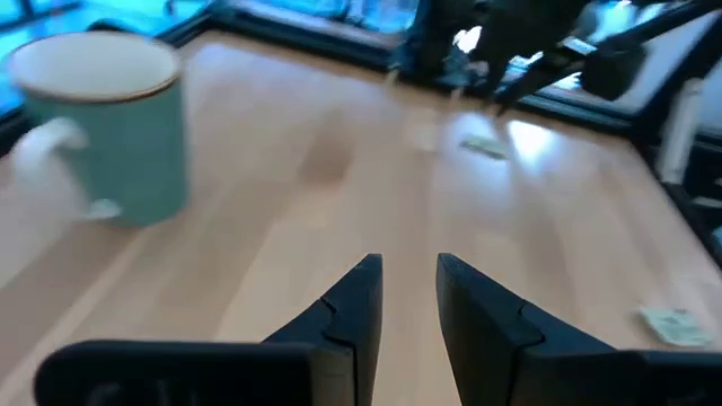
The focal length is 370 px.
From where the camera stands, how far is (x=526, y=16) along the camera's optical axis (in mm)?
320

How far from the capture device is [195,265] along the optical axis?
0.28 metres

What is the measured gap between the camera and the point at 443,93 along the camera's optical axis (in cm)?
59.2

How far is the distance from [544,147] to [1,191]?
1.986 feet

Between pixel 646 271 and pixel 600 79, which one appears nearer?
pixel 600 79

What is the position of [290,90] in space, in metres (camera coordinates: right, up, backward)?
(-0.101, 0.159, -0.500)

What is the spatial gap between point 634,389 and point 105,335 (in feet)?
0.91

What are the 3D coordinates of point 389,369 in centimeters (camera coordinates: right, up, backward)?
(1.8, -11.2, -24.9)

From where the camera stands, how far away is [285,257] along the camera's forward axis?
29.9cm

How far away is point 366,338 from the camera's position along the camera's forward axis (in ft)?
0.24

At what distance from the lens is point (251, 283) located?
10.87 inches

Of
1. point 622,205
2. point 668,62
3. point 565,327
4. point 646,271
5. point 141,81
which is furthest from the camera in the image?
point 668,62

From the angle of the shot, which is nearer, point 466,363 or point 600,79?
point 466,363

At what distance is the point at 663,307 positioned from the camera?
1.125 ft

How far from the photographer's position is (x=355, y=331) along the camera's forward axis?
6.2 centimetres

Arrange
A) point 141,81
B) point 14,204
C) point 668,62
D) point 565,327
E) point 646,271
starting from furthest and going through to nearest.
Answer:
1. point 668,62
2. point 646,271
3. point 14,204
4. point 141,81
5. point 565,327

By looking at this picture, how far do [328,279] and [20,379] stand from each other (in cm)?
19.1

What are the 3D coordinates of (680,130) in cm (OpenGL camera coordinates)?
(46.0, 11.1, -52.5)

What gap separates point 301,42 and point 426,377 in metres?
0.54

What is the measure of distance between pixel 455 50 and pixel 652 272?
40.4cm

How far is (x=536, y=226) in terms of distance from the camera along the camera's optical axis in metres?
0.39

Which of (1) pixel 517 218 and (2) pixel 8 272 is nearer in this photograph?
(2) pixel 8 272

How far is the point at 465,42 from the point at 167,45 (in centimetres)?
44.1
